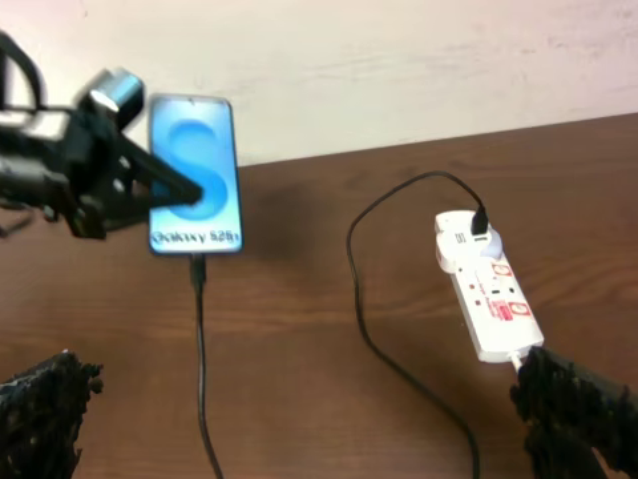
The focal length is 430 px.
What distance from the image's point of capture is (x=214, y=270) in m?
0.608

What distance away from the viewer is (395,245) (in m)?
0.586

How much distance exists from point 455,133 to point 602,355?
416mm

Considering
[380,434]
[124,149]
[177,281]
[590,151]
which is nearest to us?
[124,149]

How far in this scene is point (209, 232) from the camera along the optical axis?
0.347 metres

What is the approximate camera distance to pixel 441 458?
39.3 cm

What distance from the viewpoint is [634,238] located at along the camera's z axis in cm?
53.0

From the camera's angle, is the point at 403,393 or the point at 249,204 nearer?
the point at 403,393

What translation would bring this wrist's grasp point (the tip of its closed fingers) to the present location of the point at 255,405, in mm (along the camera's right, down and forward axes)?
(-62, 142, 362)

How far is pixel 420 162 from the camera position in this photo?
0.701 meters

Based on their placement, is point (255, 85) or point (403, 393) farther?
point (255, 85)

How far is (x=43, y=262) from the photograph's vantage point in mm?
687

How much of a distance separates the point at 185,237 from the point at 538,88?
0.605m

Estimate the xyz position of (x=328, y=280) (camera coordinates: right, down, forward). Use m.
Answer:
(0.012, 0.052, 0.562)

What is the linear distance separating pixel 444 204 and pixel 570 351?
0.254 m

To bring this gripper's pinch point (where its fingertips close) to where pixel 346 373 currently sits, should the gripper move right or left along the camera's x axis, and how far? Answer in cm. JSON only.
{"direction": "right", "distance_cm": 3.5}

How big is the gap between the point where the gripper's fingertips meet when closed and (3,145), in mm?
317

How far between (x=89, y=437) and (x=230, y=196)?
0.327 m

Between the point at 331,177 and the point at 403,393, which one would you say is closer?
the point at 403,393

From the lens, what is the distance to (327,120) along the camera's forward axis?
2.308ft

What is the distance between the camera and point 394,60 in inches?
25.33

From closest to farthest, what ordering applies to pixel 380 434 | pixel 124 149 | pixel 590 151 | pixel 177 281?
pixel 124 149
pixel 380 434
pixel 177 281
pixel 590 151

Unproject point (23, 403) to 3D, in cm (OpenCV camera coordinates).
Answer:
(-5.1, 2.8, 7.1)

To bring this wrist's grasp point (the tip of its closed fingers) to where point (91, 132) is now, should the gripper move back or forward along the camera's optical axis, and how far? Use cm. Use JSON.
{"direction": "forward", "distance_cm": 21.6}

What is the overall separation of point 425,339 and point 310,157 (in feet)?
1.321

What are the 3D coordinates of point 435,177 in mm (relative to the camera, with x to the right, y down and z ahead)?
(177, -95, 671)

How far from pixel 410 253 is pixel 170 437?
14.04 inches
